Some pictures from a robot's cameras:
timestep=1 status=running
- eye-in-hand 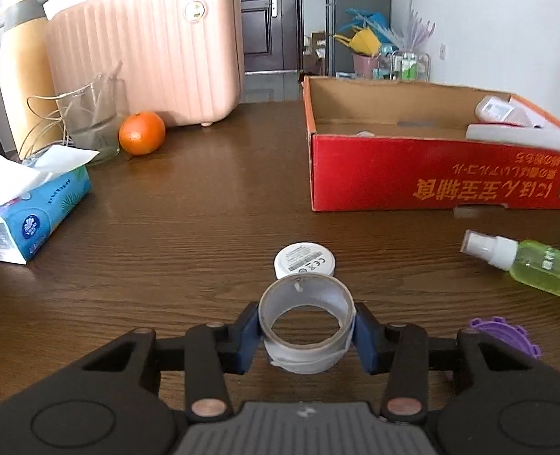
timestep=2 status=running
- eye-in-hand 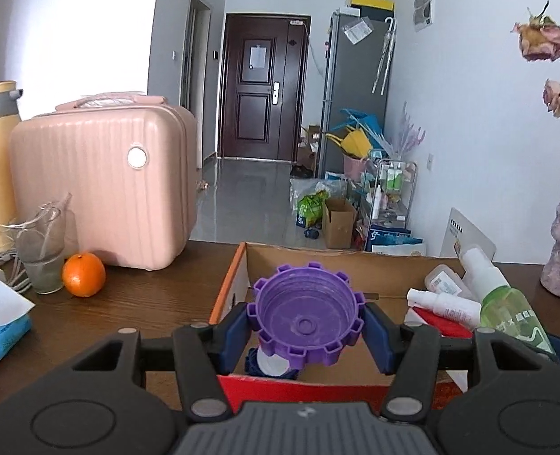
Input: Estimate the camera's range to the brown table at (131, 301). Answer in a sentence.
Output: Looking through the camera, the brown table at (131, 301) is about 16.1 inches away.
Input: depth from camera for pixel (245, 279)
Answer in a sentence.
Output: The distance between the camera and pixel (245, 279) comes out to 17.2 inches.
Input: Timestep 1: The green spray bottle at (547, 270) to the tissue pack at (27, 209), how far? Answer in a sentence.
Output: The straight-line distance between the green spray bottle at (547, 270) and the tissue pack at (27, 209) is 17.0 inches.
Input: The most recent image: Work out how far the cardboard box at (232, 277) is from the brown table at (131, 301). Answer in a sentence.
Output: Between the cardboard box at (232, 277) and the brown table at (131, 301), the distance is 6.4 inches.
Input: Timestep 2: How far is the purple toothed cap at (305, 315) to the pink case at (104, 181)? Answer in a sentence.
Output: Measured in 3D, the distance from the purple toothed cap at (305, 315) to the pink case at (104, 181) is 14.8 inches.
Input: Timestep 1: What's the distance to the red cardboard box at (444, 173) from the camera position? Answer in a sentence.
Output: The picture puts the red cardboard box at (444, 173) at a depth of 9.8 inches.
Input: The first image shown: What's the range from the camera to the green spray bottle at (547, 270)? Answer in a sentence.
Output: Relative to the camera, the green spray bottle at (547, 270) sits at a depth of 6.9 inches.
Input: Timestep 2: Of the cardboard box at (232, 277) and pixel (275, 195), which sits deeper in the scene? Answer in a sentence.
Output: Seen from the camera, of the cardboard box at (232, 277) and pixel (275, 195) the further one is pixel (275, 195).
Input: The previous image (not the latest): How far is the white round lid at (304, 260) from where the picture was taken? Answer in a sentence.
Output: As far as I can tell, the white round lid at (304, 260) is 8.8 inches from the camera.
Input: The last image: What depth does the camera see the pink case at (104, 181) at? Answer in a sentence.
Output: The distance from the camera to the pink case at (104, 181) is 16.1 inches.
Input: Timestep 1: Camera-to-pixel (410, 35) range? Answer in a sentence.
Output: The camera depth at pixel (410, 35) is 78.8 inches.
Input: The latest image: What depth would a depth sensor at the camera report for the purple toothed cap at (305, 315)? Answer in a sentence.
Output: The purple toothed cap at (305, 315) has a depth from the camera of 5.8 inches.
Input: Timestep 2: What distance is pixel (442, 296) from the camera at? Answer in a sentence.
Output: Looking through the camera, pixel (442, 296) is about 13.5 inches away.
